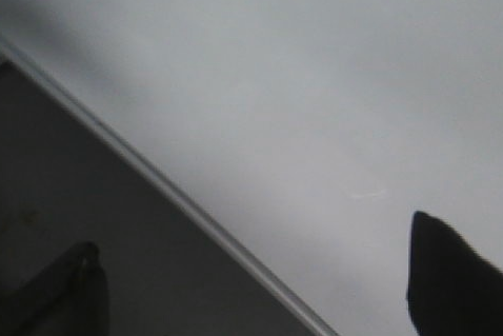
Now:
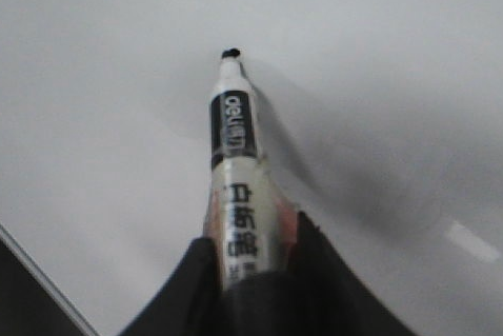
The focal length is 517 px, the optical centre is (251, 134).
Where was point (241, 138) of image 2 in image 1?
out of view
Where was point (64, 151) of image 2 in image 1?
out of view
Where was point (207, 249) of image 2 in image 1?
on the gripper
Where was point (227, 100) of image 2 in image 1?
out of view
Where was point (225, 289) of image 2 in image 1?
on the gripper
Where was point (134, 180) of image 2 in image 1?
out of view
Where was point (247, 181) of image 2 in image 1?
out of view
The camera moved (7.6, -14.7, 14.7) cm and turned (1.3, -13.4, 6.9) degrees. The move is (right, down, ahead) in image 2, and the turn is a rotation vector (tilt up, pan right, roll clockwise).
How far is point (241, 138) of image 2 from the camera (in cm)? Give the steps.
In image 1: out of view, so can't triangulate
Depth ≈ 14.3 cm
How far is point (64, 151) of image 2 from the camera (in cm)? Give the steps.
In image 1: out of view, so can't triangulate
Depth ≈ 28.0 cm
